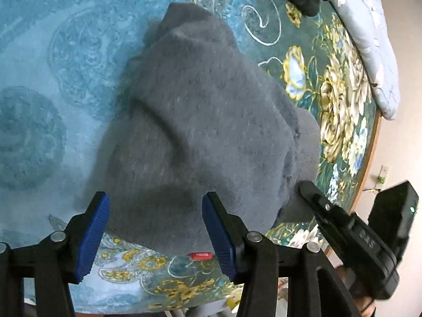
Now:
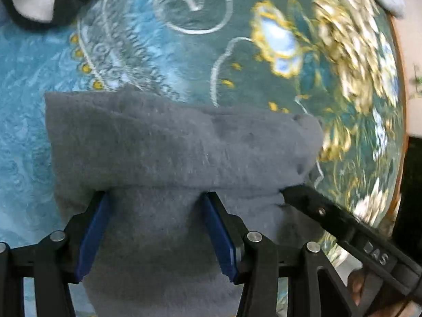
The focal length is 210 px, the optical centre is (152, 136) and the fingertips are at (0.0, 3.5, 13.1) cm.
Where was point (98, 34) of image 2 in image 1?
[207, 2]
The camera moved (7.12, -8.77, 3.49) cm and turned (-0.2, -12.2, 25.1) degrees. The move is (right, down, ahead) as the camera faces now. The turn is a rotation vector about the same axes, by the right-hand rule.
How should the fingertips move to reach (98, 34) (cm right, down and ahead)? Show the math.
Same point in image 1: (207, 2)
Lens distortion: noticeable, but triangulation still works here
Corrected for the turn = (207, 2) rotated by (0.2, 12.2, -25.1) degrees = (189, -27)
Disparity in x = 189 − 98 = 91 px
Pixels from centre = 189 − 152 = 37 px
Depth = (focal length × move right − pixels from centre × move ahead) / disparity = (210 × 7.12 − 37 × 3.49) / 91 = (1495.2 − 129.13) / 91 = 1366.07 / 91 = 15.0 cm
Right of the camera ≈ -4.4 cm
Down from the camera ≈ -8.2 cm
From the fingertips = (right, down, depth) − fingertips = (-4.4, -8.2, 15.0) − (0.0, 3.5, 13.1) = (-4.4, -11.7, 1.9) cm
Would closing now pinch that exact spot? no
